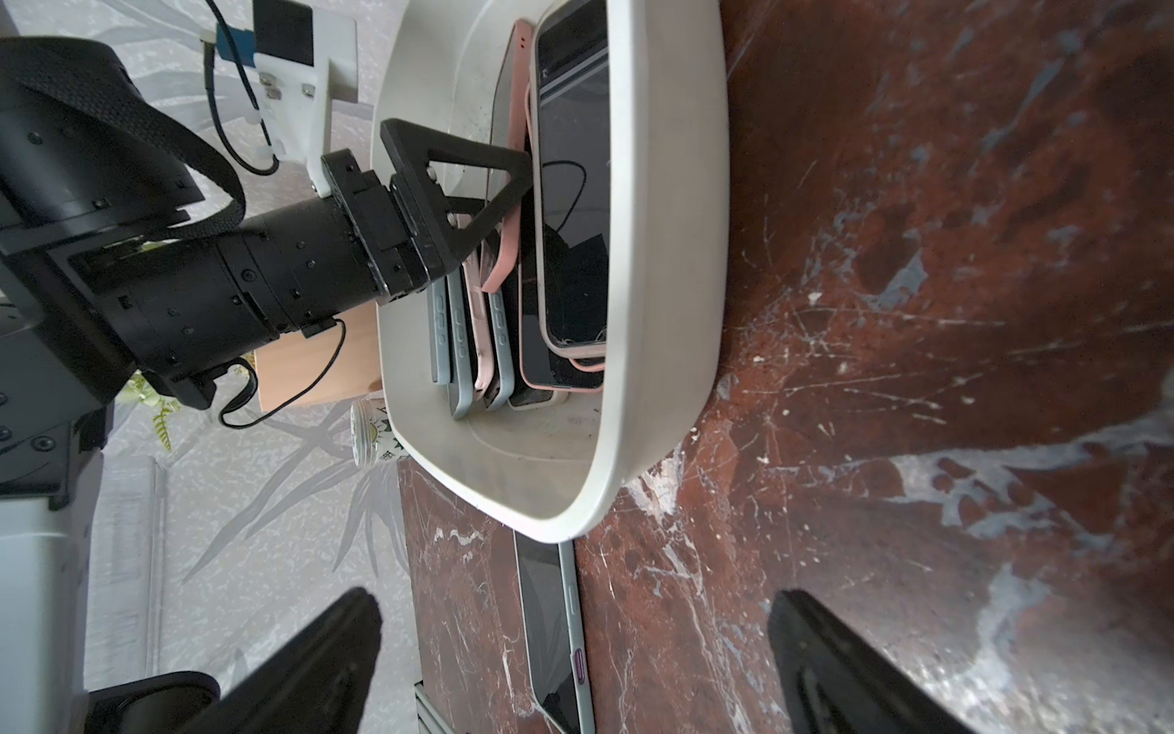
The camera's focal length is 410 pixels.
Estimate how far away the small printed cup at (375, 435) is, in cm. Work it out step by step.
Physical span ≈ 7.7 cm
Edge pixels: (366, 399), (382, 460)
Span in the image = √((382 − 366)² + (460 − 399)²) = 63 px
Distance = focal length × physical span ÷ span in the image = 410 × 7.7 ÷ 63 = 50.1 cm
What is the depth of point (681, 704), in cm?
20.8
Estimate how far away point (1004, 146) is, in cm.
10.8
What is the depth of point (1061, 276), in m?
0.101
